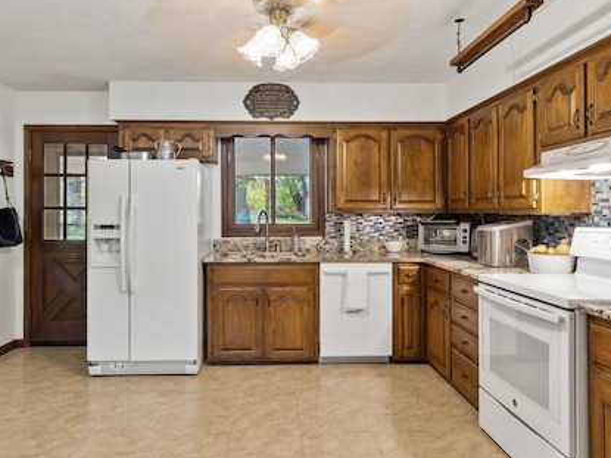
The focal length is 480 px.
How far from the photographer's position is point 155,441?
2636mm

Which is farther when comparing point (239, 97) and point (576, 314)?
point (239, 97)

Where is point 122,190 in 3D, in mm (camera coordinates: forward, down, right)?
(3582, -294, -1397)

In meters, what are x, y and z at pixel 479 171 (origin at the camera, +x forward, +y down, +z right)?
(3.66, -0.43, 1.29)

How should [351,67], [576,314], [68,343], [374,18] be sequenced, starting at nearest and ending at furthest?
1. [576,314]
2. [374,18]
3. [351,67]
4. [68,343]

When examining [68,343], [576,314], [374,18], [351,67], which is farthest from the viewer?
[68,343]

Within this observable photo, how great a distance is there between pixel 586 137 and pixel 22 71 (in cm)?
399

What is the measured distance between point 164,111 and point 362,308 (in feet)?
7.80

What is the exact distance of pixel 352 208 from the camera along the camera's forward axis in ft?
14.0

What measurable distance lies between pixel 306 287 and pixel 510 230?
5.18 feet

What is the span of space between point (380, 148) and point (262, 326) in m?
1.86

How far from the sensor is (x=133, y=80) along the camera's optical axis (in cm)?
401

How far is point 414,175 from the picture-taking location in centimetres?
433

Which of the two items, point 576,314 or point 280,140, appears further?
point 280,140

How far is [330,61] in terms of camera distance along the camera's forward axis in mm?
3592

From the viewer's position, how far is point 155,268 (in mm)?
3625

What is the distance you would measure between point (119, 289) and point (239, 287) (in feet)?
3.03

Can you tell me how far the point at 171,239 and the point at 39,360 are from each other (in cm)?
167

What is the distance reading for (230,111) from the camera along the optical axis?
4148 millimetres

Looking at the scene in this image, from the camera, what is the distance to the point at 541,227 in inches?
141

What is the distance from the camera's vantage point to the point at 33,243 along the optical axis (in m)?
4.38

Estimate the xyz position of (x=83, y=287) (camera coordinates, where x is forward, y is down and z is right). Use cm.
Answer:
(443, 55, -210)
